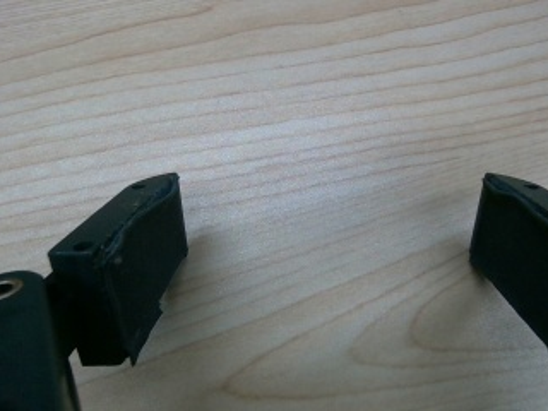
- Depth to pixel x=367, y=187, please. Answer in millimeters.
- approximately 129 millimetres
- What depth does the camera see pixel x=182, y=339 at in millimeters?
- approximately 113 millimetres
- Find the real distance, not the image one, between pixel x=182, y=339 and pixel x=14, y=235. Answer in millimeters.
- approximately 65 millimetres
